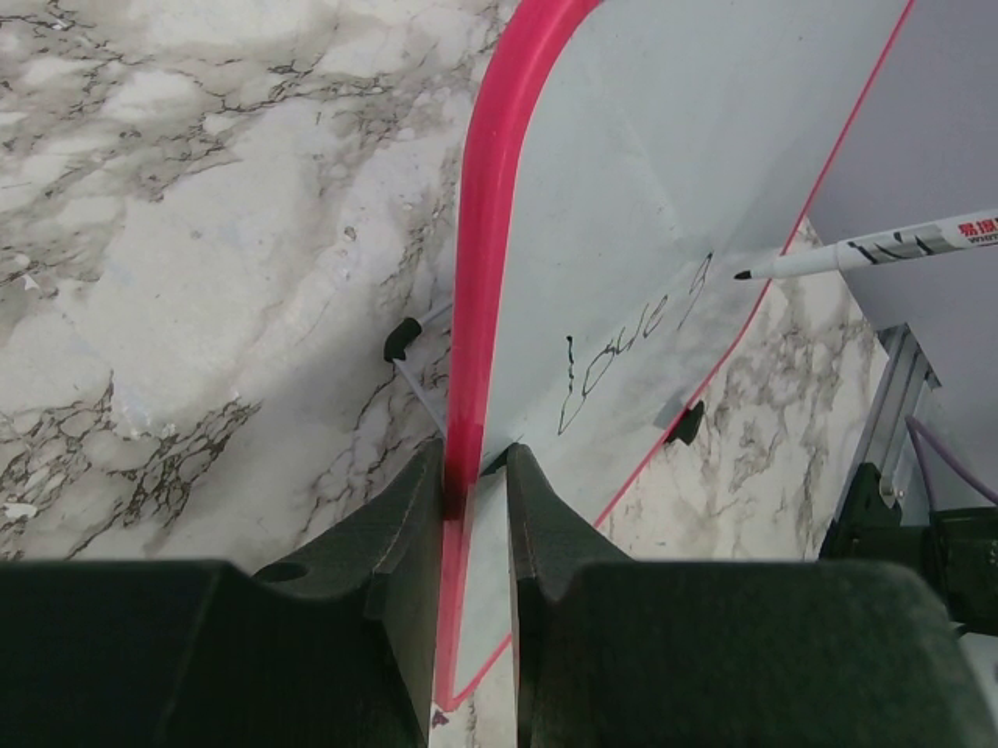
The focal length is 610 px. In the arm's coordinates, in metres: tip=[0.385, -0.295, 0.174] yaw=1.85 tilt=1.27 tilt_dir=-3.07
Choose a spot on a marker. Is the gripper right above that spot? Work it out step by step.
Marker: pixel (975, 229)
Going straight down, the gripper lands at: (293, 517)
Offset right in the picture ≈ 0.119 m
Offset up in the picture ≈ 0.068 m
Picture right, in the arm's axes = (cos(yaw), sin(yaw)) = (cos(1.85), sin(1.85)) = (-0.276, 0.961)
Picture up, in the arm's axes = (-sin(yaw), cos(yaw)) = (-0.961, -0.276)
Move = offset right · picture right + offset up · picture up = 0.119 · (-0.276, 0.961) + 0.068 · (-0.961, -0.276) = (-0.098, 0.096) m
Target = tip + move = (0.385, -0.295) + (-0.098, 0.096) = (0.287, -0.199) m
Length of the move = √((-0.098)² + 0.096²) = 0.137 m
Lined up (within 0.02 m)? 0.137 ≥ 0.02, so no
